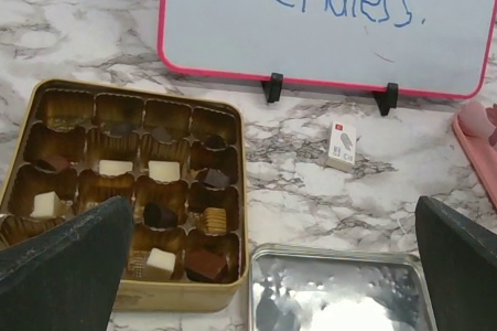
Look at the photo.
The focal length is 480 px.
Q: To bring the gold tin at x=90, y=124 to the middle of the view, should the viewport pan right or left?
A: left
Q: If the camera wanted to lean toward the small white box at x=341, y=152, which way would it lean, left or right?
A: right
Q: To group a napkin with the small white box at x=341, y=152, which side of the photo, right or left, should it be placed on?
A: right
